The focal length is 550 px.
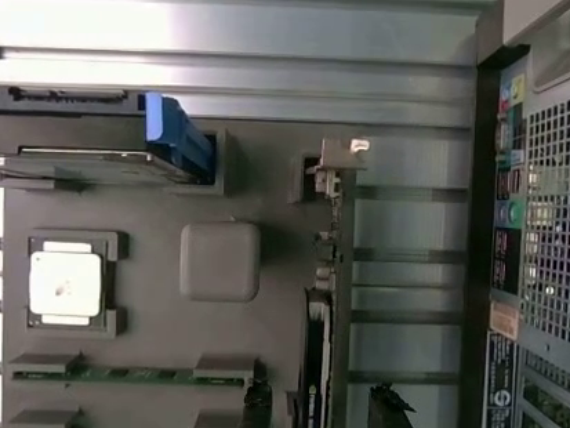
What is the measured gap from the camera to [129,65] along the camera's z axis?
1.142 feet

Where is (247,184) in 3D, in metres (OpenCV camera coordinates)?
(-0.023, -0.018, 0.342)

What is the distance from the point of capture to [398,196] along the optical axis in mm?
347

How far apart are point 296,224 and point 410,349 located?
0.363ft

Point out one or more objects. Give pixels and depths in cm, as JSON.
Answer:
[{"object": "holder", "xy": [269, 211], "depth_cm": 34.2}, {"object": "gpu", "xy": [315, 355], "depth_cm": 26.5}]

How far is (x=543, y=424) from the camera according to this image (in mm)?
277

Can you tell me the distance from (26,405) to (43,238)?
10.7cm

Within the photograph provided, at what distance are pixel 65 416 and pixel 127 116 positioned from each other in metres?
0.223

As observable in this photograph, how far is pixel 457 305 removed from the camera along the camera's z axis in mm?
347

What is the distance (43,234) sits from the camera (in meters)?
0.329

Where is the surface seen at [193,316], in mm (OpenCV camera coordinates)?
(-57, 65, 341)

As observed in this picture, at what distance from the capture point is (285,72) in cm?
34.7

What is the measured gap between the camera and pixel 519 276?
29.3 centimetres

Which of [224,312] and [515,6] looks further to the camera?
[224,312]

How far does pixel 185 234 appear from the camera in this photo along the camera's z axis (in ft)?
0.664

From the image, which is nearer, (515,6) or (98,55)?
(515,6)

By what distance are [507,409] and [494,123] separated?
0.176 metres

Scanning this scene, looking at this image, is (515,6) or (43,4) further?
(43,4)
